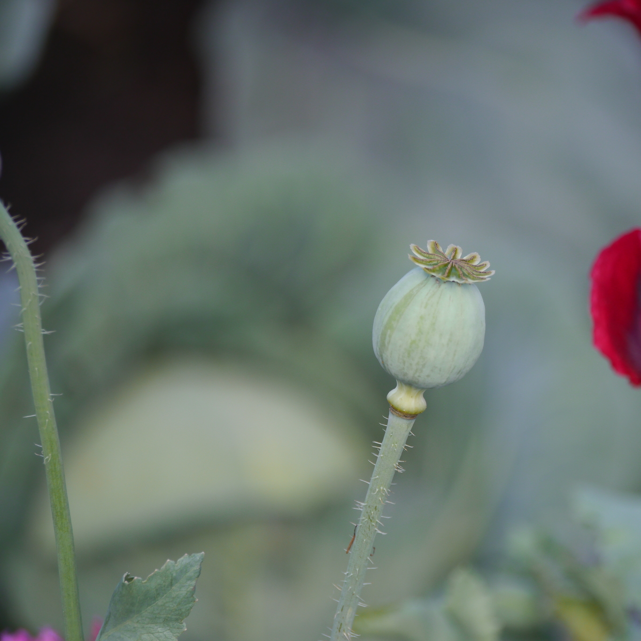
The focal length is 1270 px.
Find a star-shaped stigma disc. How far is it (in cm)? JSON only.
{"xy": [451, 263], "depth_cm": 28.8}
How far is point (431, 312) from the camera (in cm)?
28.7
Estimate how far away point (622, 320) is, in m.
0.376
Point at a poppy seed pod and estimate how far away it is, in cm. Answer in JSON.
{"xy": [431, 323], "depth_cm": 28.7}
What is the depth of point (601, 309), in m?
0.366
